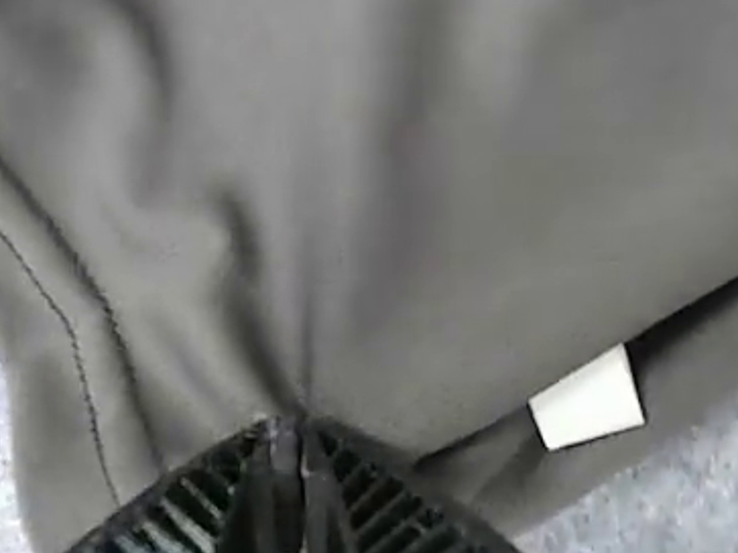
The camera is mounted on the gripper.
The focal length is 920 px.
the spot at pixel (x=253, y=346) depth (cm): 13.9
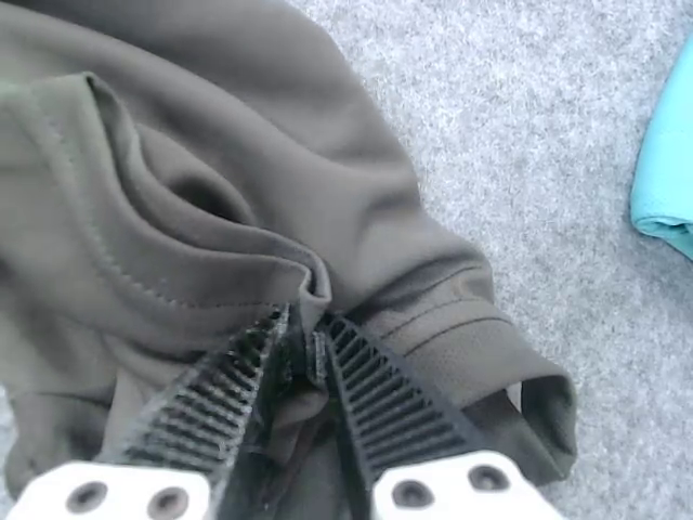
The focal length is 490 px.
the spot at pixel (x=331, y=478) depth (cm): 13.9
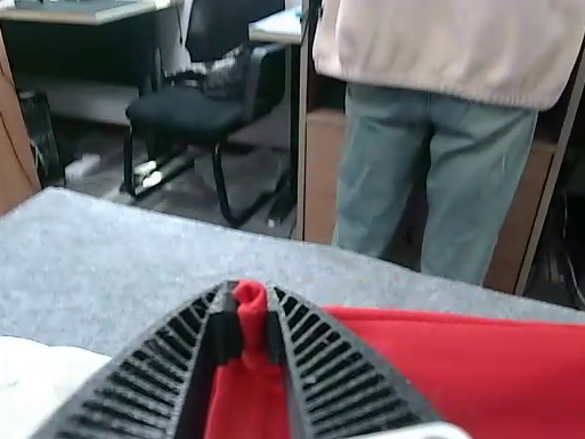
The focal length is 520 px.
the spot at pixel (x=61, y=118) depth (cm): 240.4
